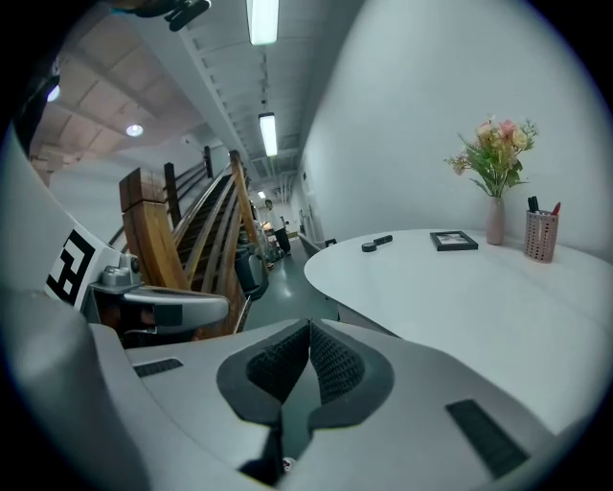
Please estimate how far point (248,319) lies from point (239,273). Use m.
0.633 metres.
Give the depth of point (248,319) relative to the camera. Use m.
1.548 metres.
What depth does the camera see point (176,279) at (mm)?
530 millimetres.
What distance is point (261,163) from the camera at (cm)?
335.9 centimetres.
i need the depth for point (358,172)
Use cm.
110.2 centimetres.
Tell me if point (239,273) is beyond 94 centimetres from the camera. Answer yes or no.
Yes.
